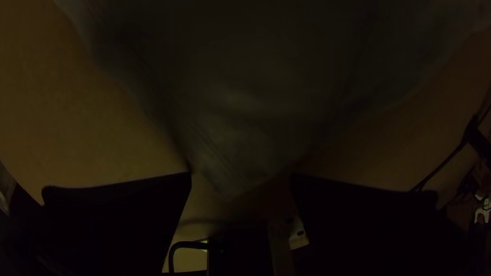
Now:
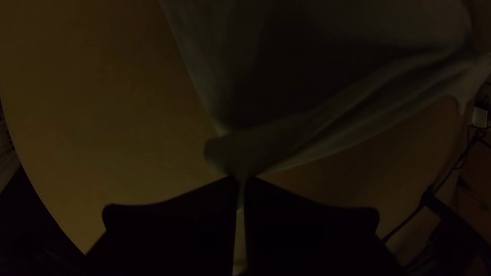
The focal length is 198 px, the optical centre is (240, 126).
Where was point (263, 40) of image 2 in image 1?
out of view
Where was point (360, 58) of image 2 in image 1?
out of view
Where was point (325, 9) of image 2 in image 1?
out of view
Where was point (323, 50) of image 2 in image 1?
out of view
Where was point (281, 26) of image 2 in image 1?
out of view
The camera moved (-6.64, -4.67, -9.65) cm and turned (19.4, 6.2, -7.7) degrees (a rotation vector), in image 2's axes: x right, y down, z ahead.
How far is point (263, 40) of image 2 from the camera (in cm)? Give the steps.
Match in image 1: out of view, so can't triangulate
Estimated depth ≈ 13.9 cm
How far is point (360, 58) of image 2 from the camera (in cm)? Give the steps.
Match in image 1: out of view, so can't triangulate
Estimated depth ≈ 15.1 cm
